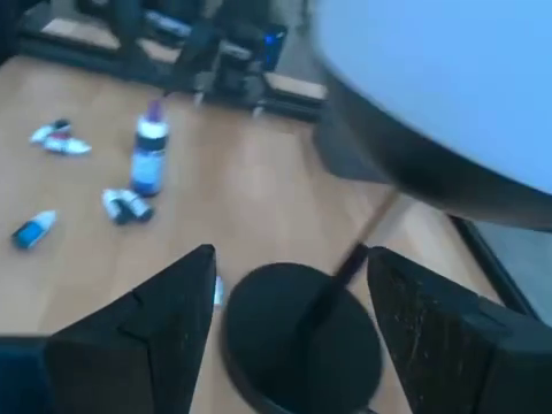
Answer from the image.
1. Find the distance between the spot at pixel (470,123) and the camera.
5.0 inches.
2. the spot at pixel (458,332) or the spot at pixel (216,117) nearer to camera
The spot at pixel (458,332) is closest.
3. Distance from camera: which is greater, the spot at pixel (261,25) or the spot at pixel (377,125)?
That's the spot at pixel (261,25).
